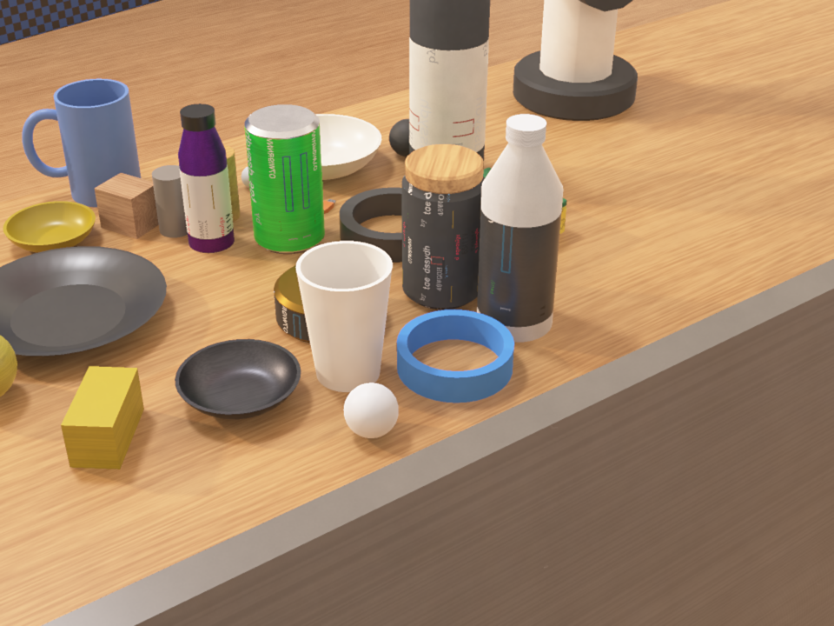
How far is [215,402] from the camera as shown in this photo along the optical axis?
2.863ft

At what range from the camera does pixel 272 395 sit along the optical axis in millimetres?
881

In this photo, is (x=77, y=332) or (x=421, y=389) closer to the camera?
(x=421, y=389)

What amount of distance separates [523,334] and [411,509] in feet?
1.500

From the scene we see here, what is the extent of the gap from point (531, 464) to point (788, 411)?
0.206 meters

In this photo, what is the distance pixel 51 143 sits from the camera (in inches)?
133.30

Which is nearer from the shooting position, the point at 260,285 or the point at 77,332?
the point at 77,332

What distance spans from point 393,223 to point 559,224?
243 millimetres

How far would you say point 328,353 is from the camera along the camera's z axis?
0.869m

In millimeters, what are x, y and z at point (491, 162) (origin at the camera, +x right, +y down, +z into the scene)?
(78, -159, 1220)

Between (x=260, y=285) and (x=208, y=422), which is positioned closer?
(x=208, y=422)

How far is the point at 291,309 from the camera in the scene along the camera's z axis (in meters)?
0.930

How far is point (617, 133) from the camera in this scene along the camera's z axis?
4.200 ft

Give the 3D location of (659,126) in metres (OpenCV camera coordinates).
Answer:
(0.272, -0.209, 1.296)

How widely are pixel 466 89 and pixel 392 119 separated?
8.66 inches

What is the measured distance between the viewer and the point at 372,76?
3.815 metres

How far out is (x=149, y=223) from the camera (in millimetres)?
1094
